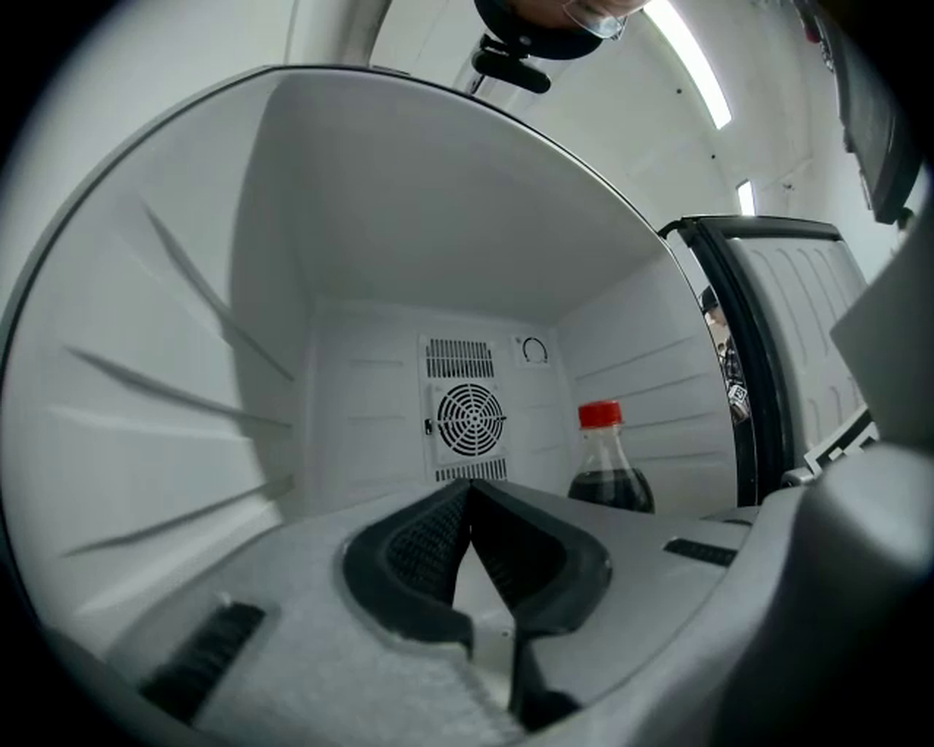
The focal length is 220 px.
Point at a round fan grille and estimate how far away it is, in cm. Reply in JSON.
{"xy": [470, 419], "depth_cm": 23.8}
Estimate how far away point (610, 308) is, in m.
0.247
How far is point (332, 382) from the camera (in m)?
0.191
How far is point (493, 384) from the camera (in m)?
0.269
